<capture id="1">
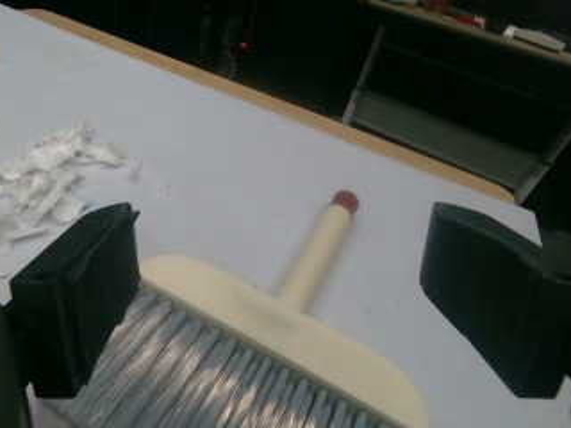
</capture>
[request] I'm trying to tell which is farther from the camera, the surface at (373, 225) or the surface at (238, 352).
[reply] The surface at (373, 225)
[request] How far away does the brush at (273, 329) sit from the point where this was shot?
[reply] About 20.2 cm
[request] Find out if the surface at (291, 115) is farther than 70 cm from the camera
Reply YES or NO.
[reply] NO
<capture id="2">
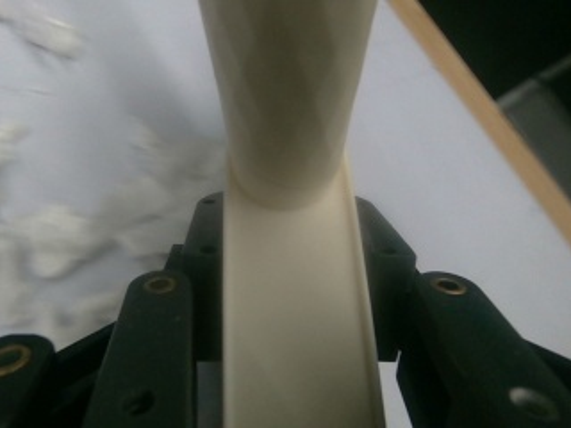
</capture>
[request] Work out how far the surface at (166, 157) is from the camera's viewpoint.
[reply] About 14.5 cm
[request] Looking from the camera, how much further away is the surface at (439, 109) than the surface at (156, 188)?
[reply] About 13.3 cm
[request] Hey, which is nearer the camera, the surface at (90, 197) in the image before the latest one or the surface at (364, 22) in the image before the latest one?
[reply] The surface at (90, 197) in the image before the latest one
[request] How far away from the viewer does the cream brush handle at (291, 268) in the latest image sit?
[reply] About 8.0 cm
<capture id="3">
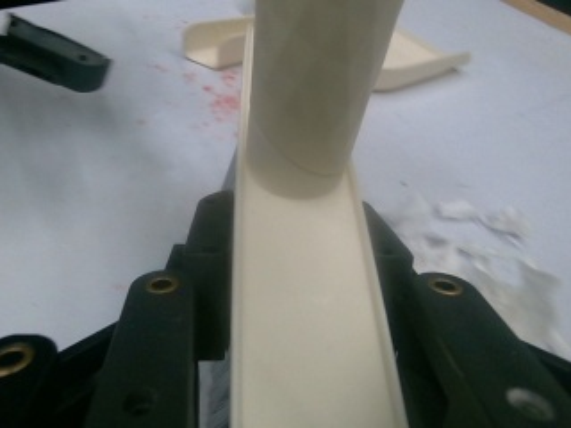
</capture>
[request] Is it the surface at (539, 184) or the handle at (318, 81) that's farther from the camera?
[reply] The surface at (539, 184)
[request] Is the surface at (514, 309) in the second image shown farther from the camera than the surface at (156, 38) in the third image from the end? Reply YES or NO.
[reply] NO
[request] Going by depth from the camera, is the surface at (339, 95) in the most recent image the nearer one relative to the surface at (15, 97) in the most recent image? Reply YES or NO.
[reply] YES
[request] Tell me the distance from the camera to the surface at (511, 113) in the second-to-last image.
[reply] About 144.4 cm
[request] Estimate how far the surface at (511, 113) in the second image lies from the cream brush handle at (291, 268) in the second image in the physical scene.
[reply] About 162.0 cm
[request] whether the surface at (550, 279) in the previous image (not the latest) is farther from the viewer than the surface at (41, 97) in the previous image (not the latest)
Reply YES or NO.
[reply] YES
